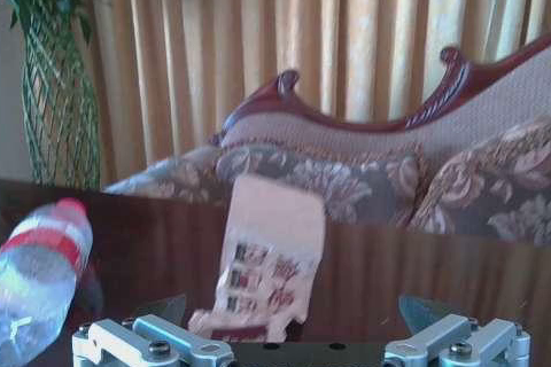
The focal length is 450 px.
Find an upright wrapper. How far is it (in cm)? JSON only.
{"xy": [266, 267], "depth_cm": 32.0}
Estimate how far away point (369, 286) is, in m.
0.37
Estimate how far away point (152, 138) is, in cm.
257.8
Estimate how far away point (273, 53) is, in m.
2.23
